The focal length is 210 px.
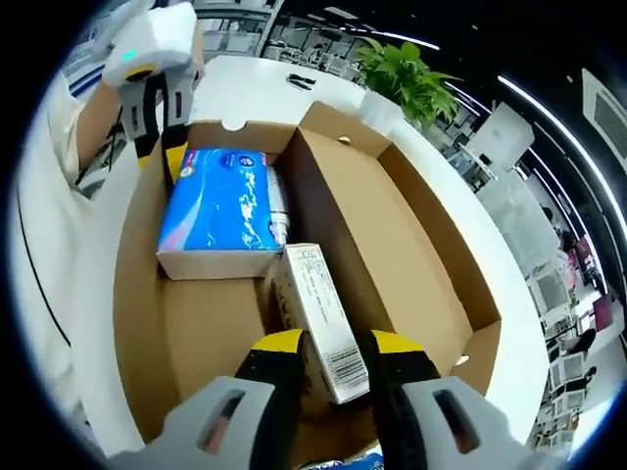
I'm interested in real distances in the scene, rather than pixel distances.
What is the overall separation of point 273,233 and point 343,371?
117 millimetres

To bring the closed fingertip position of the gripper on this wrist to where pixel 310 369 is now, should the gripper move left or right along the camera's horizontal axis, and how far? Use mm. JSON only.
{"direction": "left", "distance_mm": 24}

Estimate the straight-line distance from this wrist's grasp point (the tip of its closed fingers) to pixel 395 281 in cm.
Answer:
4.6

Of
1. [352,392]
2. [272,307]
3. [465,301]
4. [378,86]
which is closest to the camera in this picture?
[352,392]

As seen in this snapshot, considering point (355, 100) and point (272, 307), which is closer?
point (272, 307)

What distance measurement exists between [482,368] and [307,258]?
0.16 meters

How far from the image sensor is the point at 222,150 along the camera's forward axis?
0.19 metres

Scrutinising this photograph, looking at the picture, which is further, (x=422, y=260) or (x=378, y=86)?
(x=378, y=86)

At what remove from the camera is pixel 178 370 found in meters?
0.11

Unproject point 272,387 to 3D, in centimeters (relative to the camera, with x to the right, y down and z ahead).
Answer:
(-1.9, 4.8, 5.3)

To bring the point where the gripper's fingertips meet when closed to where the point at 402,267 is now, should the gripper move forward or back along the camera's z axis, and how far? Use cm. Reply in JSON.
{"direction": "forward", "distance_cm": 3.1}

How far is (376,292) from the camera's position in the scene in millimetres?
125

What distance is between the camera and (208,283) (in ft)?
0.54

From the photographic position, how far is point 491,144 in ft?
10.95

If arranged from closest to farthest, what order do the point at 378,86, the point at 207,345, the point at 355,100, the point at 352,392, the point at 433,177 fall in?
the point at 352,392, the point at 207,345, the point at 378,86, the point at 433,177, the point at 355,100

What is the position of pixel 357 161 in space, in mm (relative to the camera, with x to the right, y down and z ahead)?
(35, -99, 248)

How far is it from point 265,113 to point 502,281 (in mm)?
784

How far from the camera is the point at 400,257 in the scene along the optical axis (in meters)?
0.17

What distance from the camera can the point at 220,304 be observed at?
6.28 inches

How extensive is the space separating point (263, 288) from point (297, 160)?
14.0cm

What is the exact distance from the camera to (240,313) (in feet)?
0.53

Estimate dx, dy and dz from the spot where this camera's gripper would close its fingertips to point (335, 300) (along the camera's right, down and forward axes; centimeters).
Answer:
(-0.7, -1.4, 0.9)

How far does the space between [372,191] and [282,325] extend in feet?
0.54

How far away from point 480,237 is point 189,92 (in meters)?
0.73

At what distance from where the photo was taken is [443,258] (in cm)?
22.8

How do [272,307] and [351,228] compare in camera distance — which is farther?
[272,307]

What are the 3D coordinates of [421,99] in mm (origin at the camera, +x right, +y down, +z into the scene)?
(270, -411, 458)
